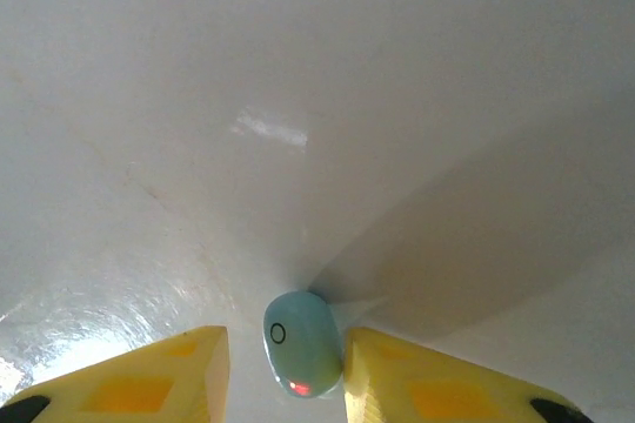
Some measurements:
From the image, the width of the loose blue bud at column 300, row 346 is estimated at 16 millimetres.
